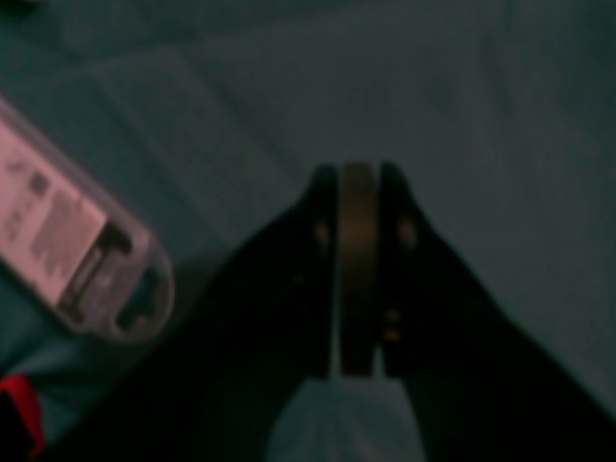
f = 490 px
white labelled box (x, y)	14,195
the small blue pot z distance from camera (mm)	Not in view.
